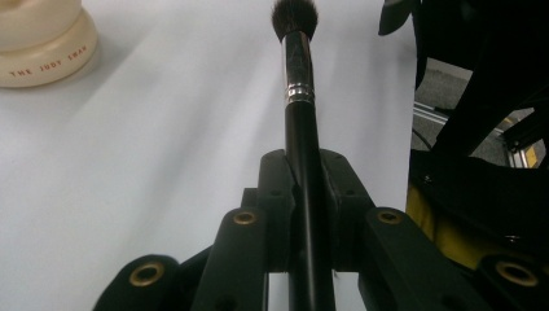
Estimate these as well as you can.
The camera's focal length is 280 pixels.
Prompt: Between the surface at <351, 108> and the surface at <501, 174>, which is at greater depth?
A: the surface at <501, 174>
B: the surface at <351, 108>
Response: A

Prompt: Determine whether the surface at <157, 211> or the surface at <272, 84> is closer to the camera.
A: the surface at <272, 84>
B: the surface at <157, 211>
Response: B

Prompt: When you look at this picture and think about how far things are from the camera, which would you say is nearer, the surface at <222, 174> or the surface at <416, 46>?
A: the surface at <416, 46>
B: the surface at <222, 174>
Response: B

